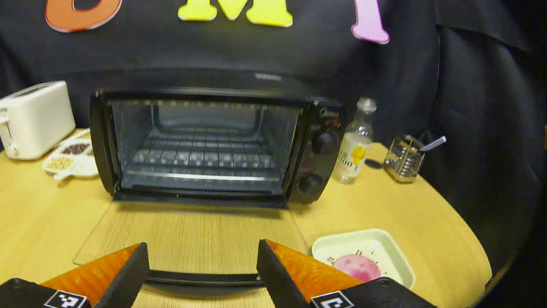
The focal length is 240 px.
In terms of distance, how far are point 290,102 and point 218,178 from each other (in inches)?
6.71

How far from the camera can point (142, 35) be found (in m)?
0.489

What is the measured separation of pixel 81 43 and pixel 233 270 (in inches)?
28.39

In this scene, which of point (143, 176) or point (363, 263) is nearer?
point (363, 263)

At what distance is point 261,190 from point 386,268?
238 millimetres

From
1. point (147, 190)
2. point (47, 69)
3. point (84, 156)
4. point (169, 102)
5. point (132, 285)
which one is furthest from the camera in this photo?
point (47, 69)

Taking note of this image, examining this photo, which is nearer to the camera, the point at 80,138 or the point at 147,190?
the point at 147,190

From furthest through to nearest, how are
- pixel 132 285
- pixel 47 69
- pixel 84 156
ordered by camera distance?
pixel 47 69 > pixel 84 156 > pixel 132 285

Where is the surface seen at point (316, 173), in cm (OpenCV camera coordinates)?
(6.1, 3.1, 32.6)

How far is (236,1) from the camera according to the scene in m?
0.529

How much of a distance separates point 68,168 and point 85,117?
0.319 metres

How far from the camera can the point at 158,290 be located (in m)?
0.189

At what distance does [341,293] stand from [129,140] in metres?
0.347

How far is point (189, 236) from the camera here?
276 millimetres

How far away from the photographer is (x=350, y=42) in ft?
2.144

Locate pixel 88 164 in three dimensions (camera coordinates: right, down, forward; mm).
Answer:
(-338, 25, 336)

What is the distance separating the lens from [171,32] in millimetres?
515

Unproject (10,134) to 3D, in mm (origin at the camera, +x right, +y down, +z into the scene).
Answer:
(-507, -41, 238)

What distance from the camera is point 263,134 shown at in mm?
474

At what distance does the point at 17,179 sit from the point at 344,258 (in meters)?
0.584

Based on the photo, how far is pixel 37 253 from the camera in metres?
0.155

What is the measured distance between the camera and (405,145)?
463mm

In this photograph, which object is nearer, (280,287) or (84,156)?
(280,287)
